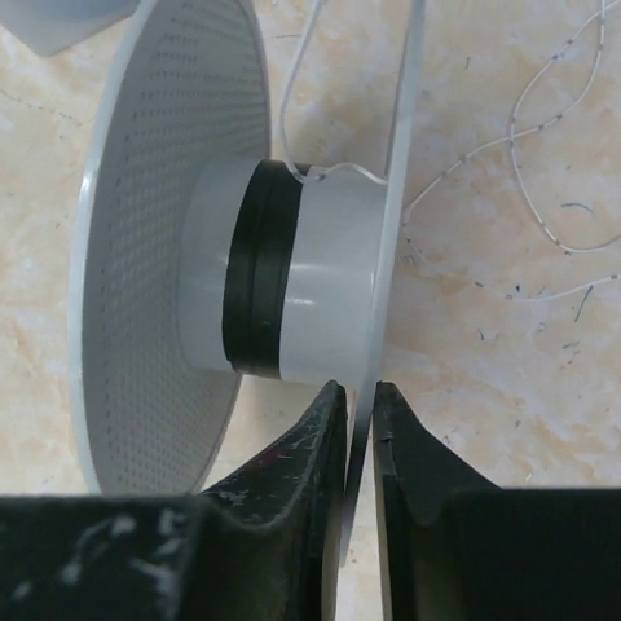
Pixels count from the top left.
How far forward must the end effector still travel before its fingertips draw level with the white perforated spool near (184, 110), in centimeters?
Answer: The white perforated spool near (184, 110): 6.9 centimeters.
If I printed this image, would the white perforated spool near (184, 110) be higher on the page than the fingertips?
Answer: Yes.
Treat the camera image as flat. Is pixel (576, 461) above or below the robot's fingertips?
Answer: In the camera image, pixel (576, 461) is below the robot's fingertips.
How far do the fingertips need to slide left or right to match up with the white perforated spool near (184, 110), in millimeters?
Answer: Maybe 52 millimeters to the left.
